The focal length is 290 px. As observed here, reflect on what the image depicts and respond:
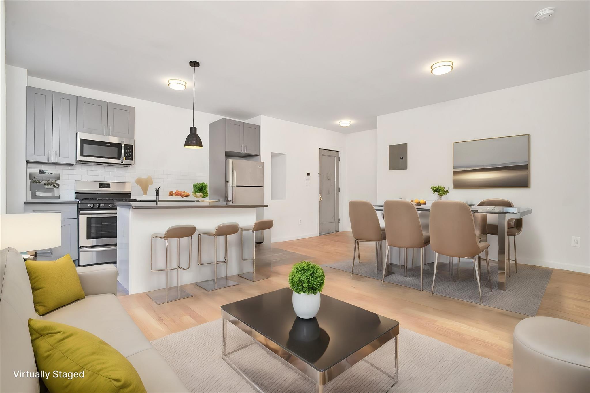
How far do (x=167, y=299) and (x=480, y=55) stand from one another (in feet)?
14.6

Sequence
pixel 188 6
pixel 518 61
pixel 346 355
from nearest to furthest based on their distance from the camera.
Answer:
pixel 346 355, pixel 188 6, pixel 518 61

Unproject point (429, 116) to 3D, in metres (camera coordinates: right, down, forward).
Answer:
(2.49, -1.47, 5.41)

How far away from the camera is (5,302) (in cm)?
89

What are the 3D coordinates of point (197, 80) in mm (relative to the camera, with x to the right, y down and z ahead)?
(-1418, -1688, 4258)

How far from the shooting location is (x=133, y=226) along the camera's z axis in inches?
124

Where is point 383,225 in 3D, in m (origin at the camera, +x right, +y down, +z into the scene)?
(1.85, 0.61, 6.09)

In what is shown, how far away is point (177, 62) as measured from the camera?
367 cm

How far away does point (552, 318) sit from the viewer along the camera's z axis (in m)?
1.39

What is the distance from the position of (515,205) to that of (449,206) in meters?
2.42

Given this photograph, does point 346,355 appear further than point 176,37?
No

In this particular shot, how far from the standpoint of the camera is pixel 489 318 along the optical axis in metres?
2.49

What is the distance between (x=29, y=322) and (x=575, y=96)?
5825 millimetres

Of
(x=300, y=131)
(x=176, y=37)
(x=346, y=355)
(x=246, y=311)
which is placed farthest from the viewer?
(x=300, y=131)

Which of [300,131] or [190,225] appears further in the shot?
[300,131]

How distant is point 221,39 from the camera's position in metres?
3.12

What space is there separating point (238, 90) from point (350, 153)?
4192 millimetres

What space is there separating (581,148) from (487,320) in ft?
10.4

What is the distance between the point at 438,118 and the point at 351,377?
491 centimetres

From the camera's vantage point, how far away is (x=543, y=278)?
3.63 meters

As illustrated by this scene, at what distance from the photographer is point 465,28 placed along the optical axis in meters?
2.90

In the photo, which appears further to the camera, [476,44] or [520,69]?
[520,69]

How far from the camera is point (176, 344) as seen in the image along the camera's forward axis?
2.07 metres
